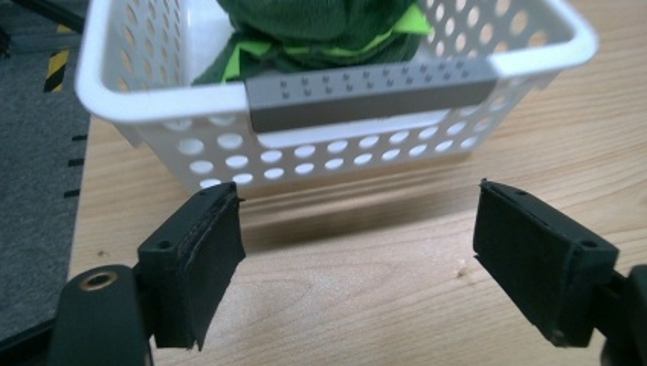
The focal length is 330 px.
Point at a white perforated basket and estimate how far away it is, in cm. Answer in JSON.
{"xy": [153, 40], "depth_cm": 15.7}
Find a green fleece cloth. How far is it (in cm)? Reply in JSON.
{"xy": [298, 34], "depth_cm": 14.9}
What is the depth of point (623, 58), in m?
0.23
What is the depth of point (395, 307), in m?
0.14
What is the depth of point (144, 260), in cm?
6.4
